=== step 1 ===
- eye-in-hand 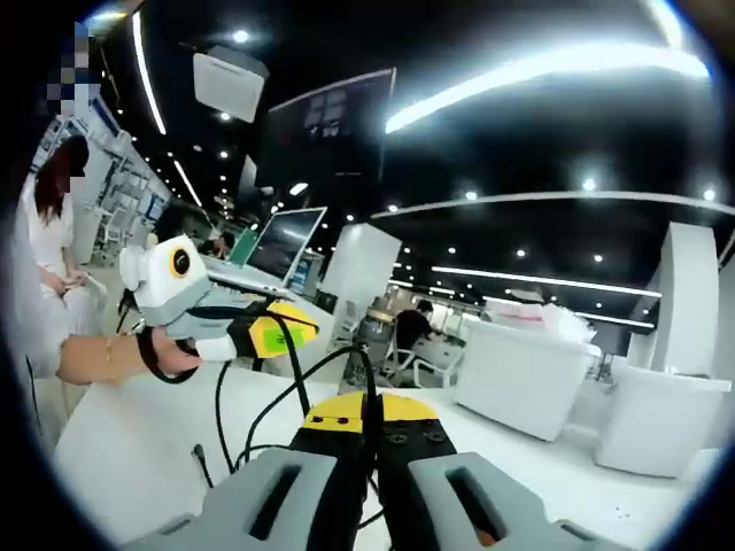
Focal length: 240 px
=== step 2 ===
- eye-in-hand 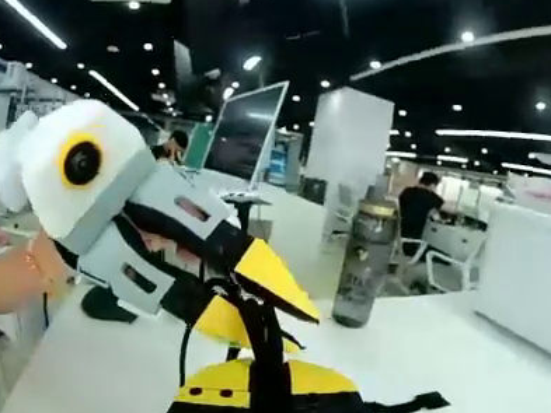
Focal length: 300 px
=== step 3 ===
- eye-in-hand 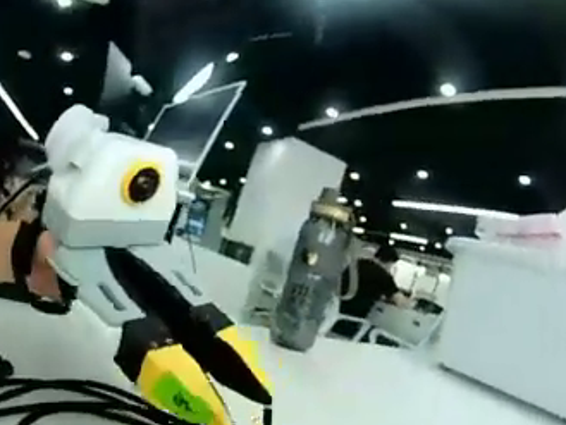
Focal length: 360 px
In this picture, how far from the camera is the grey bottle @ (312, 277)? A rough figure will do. The depth is 0.5 metres.
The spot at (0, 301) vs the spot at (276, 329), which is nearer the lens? The spot at (0, 301), I think.
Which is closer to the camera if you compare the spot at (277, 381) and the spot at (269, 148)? Should be the spot at (277, 381).
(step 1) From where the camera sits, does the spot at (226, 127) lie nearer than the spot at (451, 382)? no
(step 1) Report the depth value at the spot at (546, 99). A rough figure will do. It's about 1.3 metres away.
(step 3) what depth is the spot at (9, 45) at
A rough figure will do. It's roughly 3.5 metres from the lens.
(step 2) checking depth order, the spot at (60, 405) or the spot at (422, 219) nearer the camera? The spot at (60, 405), it seems.
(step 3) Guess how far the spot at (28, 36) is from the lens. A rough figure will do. That's 3.3 metres.
